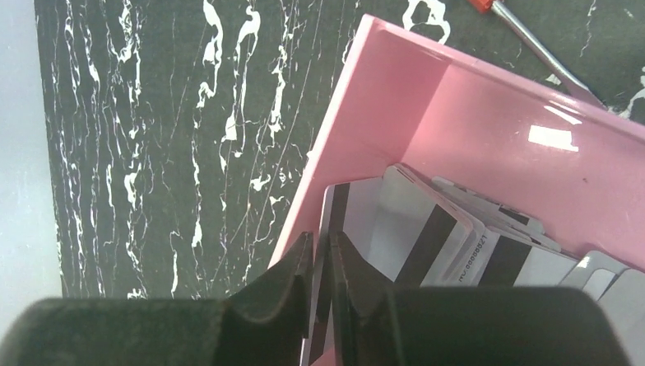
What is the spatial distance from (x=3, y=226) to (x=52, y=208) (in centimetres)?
7.7

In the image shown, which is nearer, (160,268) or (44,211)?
(160,268)

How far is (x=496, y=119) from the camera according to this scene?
0.518 ft

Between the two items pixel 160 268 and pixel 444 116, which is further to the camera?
pixel 160 268

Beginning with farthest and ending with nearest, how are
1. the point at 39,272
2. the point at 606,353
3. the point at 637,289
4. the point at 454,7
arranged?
the point at 39,272
the point at 454,7
the point at 637,289
the point at 606,353

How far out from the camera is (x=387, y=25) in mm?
112

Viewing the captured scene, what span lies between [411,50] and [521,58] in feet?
0.179

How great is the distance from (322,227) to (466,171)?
74 millimetres

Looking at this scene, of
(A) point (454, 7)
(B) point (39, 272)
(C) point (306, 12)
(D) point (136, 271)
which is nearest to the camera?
(A) point (454, 7)

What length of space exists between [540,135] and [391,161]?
0.216ft

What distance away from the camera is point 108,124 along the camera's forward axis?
40.3 centimetres

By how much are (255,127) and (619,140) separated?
0.205 m

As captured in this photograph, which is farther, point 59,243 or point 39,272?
point 39,272

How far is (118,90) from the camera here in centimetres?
37.7

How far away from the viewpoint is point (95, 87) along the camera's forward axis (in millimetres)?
409

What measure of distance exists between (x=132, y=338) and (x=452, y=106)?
164 mm

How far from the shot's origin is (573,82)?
0.137 m

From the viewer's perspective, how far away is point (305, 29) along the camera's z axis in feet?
0.723

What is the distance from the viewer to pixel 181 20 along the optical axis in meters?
0.296

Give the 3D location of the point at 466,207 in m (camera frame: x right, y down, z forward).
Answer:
(0.066, 0.011, 0.161)

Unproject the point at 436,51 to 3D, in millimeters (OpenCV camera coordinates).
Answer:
(34, -39, 105)

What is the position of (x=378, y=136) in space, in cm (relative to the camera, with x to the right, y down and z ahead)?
(2.4, -2.0, 15.4)

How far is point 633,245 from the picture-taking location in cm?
13.3
